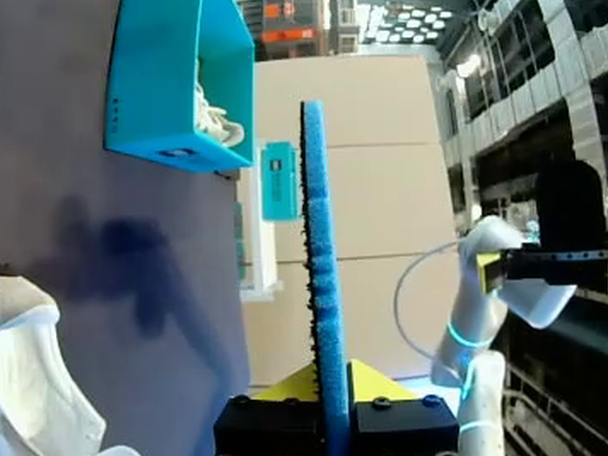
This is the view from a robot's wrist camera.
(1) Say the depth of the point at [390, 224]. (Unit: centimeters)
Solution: In camera coordinates, the point at [390, 224] has a depth of 236.3cm.
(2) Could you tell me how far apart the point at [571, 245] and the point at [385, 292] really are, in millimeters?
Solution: Between the point at [571, 245] and the point at [385, 292], the distance is 2092mm.
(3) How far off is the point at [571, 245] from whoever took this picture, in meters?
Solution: From the lens, the point at [571, 245] is about 0.248m away.
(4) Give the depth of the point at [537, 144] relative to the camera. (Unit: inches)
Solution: From the lens, the point at [537, 144] is about 207.4in away.
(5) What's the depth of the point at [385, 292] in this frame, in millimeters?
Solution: Along the camera's viewing axis, the point at [385, 292] is 2278mm out.
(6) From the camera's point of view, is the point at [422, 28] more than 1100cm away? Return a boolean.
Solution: False
